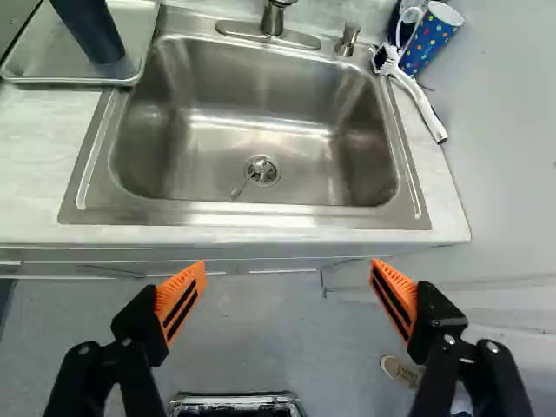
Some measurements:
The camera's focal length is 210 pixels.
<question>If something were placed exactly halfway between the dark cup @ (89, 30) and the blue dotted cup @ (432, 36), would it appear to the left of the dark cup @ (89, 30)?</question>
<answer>No.</answer>
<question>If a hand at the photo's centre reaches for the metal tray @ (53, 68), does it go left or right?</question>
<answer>Left.</answer>
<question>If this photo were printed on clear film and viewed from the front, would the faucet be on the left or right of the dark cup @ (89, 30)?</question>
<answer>Right.</answer>
